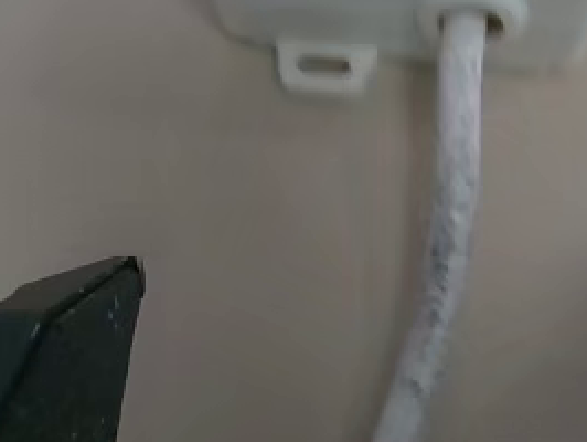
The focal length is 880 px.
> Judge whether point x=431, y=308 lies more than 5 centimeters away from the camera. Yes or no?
yes
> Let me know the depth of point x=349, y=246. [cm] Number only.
13.5
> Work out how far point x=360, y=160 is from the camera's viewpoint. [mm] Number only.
142
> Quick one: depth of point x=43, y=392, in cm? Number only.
7.2
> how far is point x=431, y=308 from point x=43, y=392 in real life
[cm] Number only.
5.8
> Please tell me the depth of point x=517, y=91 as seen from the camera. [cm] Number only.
14.2
